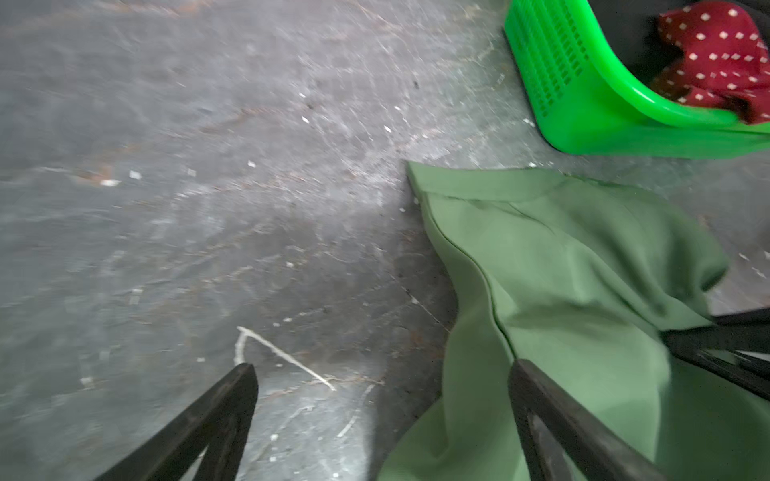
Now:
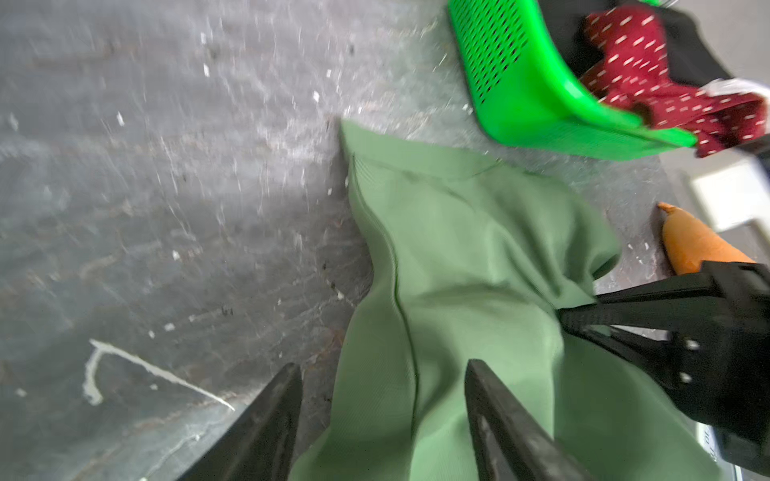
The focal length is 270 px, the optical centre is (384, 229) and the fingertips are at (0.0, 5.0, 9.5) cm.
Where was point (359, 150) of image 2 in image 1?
[430, 189]
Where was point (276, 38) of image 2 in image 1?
[354, 85]
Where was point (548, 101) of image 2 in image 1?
[619, 108]
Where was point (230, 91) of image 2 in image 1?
[322, 134]
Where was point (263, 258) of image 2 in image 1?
[351, 267]
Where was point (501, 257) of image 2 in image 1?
[587, 276]
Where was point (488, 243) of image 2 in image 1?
[571, 262]
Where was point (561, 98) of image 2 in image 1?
[634, 104]
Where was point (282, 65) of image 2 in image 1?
[360, 107]
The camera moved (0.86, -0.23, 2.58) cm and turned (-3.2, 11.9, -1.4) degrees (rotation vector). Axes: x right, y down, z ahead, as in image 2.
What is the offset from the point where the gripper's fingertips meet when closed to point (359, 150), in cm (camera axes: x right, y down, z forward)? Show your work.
In image 1: (430, 189)
Lens distortion: small, but non-square pixels can throw off triangulation
Depth by eye: about 20.4 cm
Right of the camera: about -1.9 cm
Down from the camera: about -5.6 cm
Offset = (right, down, depth) - fingertips = (-1.9, -5.6, 20.4) - (0.0, 5.0, 9.5) = (-1.9, -10.6, 10.9) cm
Between the fingers? no
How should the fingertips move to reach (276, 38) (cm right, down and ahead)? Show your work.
In image 1: (354, 85)
Lens distortion: small
With the camera's turn undone = (354, 85) rotated by (3.2, -11.9, 1.4) degrees = (297, 56)
Parallax in x = 297 - 276 = 21 px
Pixels from centre = 297 - 384 = -87 px
Depth = (focal length * move right - pixels from centre * move ahead) / parallax = (270 * 0.86 - (-87) * 2.58) / 21 = (232.2 - (-224.46)) / 21 = 456.66 / 21 = 21.7 cm
Right of the camera: about -8.7 cm
Down from the camera: about -14.4 cm
Offset = (right, down, depth) - fingertips = (-8.7, -14.4, 21.7) - (0.0, 5.0, 9.5) = (-8.7, -19.4, 12.2) cm
Between the fingers? no
